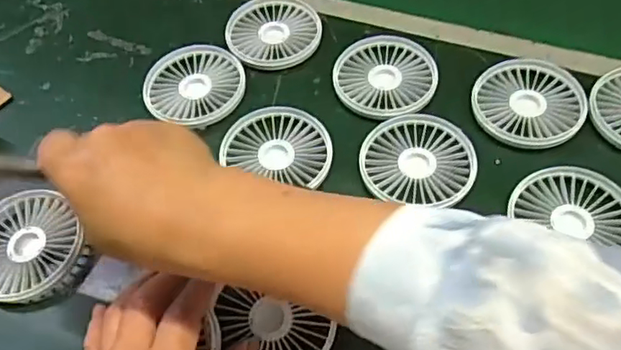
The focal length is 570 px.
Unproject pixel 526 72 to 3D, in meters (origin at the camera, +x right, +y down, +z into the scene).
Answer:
(0.182, -0.086, 0.478)

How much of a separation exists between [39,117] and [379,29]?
0.31m

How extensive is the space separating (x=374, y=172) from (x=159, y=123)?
0.588ft

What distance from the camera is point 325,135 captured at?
0.46 meters

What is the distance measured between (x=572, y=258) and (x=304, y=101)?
311 millimetres

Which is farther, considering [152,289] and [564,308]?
[152,289]

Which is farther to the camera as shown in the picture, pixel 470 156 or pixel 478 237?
pixel 470 156

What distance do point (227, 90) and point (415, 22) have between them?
0.618 feet

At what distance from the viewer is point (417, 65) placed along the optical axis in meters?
0.49

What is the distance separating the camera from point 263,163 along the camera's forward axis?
0.45 metres

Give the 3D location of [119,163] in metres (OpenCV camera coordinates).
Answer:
(-0.100, -0.006, 0.299)

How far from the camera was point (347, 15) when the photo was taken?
0.55m

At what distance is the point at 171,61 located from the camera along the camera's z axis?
0.52 m

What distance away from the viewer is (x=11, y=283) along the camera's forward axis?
420mm

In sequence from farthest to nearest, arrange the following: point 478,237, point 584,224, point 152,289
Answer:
point 584,224 > point 152,289 > point 478,237

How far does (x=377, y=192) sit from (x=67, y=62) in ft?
1.06

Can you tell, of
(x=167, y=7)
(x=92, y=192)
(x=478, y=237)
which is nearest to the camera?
(x=478, y=237)

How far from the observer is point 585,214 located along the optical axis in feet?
1.32

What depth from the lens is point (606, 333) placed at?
19.4 centimetres

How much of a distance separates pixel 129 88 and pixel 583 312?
0.42 m

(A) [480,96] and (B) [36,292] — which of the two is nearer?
(B) [36,292]

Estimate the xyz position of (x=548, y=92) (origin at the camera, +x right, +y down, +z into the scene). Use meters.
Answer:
(0.196, -0.068, 0.466)

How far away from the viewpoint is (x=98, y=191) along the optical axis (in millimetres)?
294
